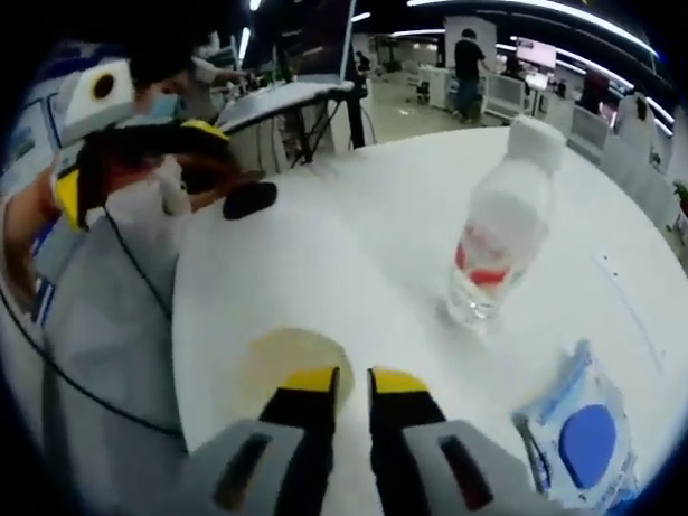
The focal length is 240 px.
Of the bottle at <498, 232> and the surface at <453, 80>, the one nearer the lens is the bottle at <498, 232>.
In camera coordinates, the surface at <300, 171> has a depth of 42.6 cm.
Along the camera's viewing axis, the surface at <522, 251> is 10.8 cm out.
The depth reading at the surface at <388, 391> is 8.8 cm.
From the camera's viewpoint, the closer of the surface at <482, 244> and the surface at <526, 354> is the surface at <482, 244>.
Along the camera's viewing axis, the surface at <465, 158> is 40.1 cm out.
